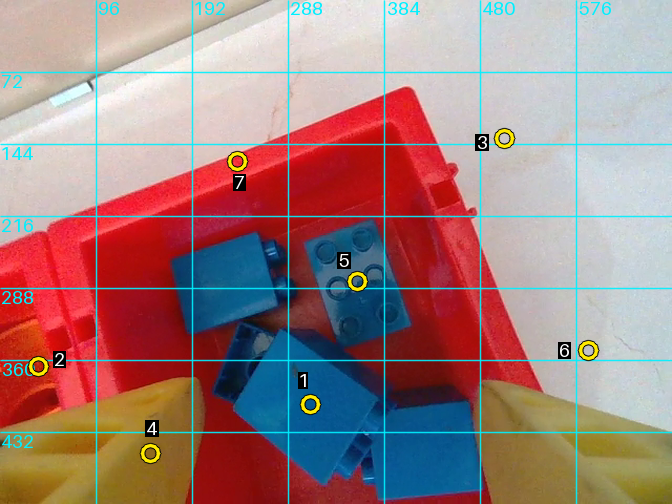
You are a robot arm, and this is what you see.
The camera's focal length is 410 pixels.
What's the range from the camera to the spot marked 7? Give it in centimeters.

12.4cm.

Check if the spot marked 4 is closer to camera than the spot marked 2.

Yes.

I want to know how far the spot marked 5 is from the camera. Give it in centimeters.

17.1cm.

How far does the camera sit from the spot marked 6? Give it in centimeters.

18.2cm.

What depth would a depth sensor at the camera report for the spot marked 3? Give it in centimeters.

19.8cm.

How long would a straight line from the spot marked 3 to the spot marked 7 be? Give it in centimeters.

13.6cm.

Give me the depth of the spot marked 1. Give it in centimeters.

12.8cm.

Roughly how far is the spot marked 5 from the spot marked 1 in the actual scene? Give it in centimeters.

5.8cm.

